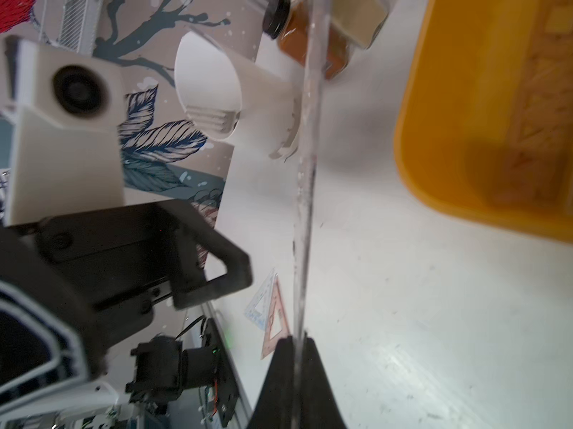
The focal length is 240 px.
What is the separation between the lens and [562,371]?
0.401 feet

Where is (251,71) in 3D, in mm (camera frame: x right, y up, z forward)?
(-43, 167, 302)

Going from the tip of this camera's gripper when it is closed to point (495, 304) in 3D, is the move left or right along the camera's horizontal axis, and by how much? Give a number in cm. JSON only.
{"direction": "right", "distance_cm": 12.8}

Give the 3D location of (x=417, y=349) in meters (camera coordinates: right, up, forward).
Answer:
(0.099, -0.095, 0.181)

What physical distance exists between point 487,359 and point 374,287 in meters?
0.087

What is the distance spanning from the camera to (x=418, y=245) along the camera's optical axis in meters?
0.193

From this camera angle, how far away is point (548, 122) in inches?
5.49

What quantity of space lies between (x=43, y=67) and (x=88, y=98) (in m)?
0.015

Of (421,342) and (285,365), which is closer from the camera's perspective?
(285,365)

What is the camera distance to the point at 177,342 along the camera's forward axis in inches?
16.36

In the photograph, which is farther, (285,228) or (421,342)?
(285,228)

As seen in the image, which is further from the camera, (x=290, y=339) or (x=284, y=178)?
(x=284, y=178)

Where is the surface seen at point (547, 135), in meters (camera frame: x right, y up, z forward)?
(0.155, 0.044, 0.139)

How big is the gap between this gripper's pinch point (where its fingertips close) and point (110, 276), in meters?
0.091

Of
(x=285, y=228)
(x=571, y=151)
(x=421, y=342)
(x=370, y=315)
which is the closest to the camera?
(x=571, y=151)

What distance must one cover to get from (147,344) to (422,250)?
1.374 feet

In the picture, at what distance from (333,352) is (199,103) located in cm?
35.6

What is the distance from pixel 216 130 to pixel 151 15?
408 millimetres

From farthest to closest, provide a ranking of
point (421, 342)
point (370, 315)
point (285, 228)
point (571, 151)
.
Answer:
point (285, 228) → point (370, 315) → point (421, 342) → point (571, 151)

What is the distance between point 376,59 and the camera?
0.264 meters

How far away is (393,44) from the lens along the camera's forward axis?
248mm

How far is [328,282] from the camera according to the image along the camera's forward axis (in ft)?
0.878

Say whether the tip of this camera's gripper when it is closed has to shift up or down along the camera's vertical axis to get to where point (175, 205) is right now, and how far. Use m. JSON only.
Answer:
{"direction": "up", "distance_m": 0.055}

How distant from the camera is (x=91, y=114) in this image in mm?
105

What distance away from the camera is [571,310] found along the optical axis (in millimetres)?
123

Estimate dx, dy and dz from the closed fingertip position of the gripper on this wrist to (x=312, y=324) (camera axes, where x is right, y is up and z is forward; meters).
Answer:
(0.027, -0.068, 0.182)

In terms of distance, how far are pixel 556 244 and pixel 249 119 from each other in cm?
29.9
